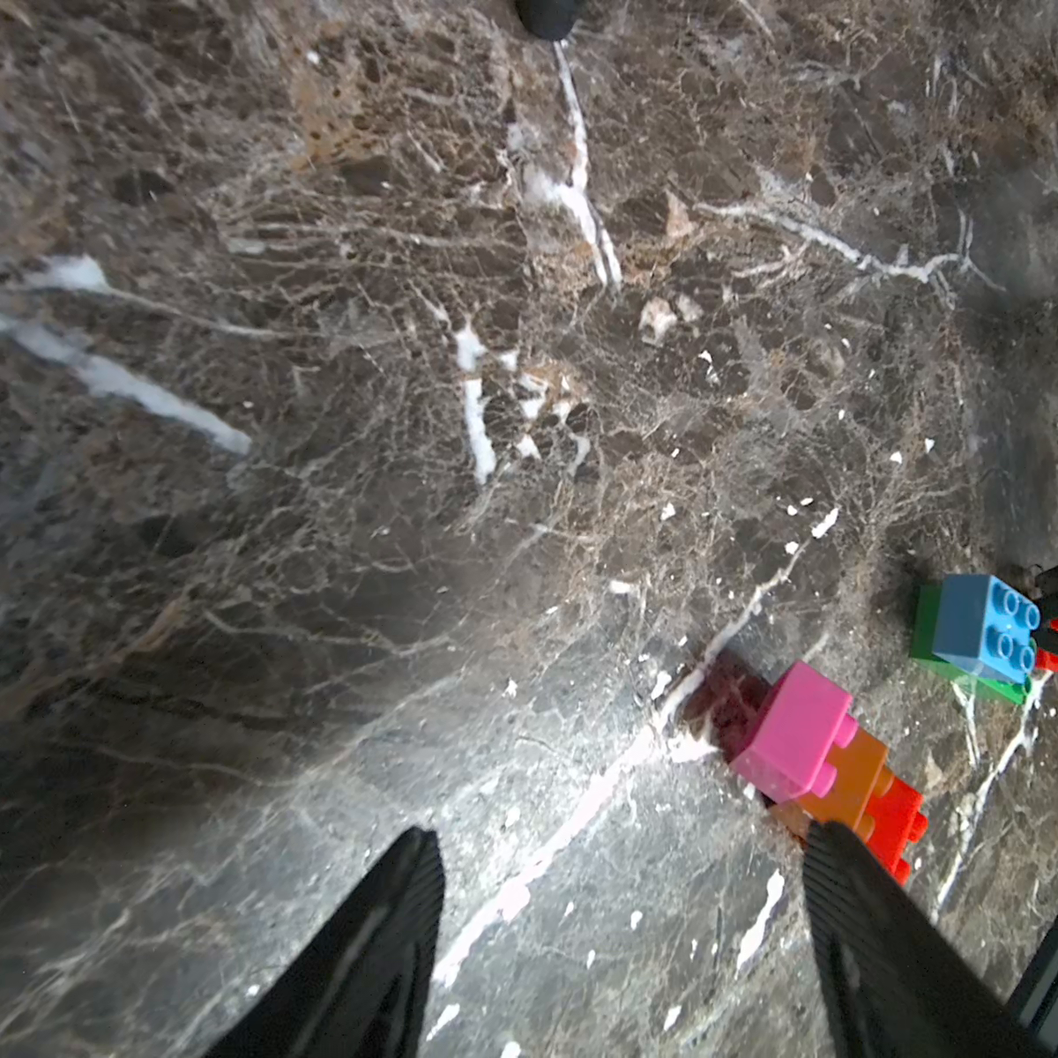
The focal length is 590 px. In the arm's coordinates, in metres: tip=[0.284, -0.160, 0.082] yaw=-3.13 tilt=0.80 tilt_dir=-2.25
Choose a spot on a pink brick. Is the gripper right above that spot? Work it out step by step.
Pink brick: pixel (802, 725)
Going straight down, the gripper lands at: (467, 752)
Error right in the picture ≈ 0.092 m
Error up in the picture ≈ 0.000 m
Picture right, in the arm's axes = (cos(yaw), sin(yaw)) = (cos(-3.13), sin(-3.13)) = (-1.000, -0.012)
Picture up, in the arm's axes = (-sin(yaw), cos(yaw)) = (0.012, -1.000)
Move = error right × picture right + error up × picture up = 0.092 × (-1.000, -0.012) + 0.000 × (0.012, -1.000) = (-0.092, -0.001) m
Goal = tip + move = (0.284, -0.160) + (-0.092, -0.001) = (0.192, -0.161) m
Length of the move = √((-0.092)² + (-0.001)²) = 0.092 m
Lined up (within 0.02 m)? 0.092 ≥ 0.02, so no
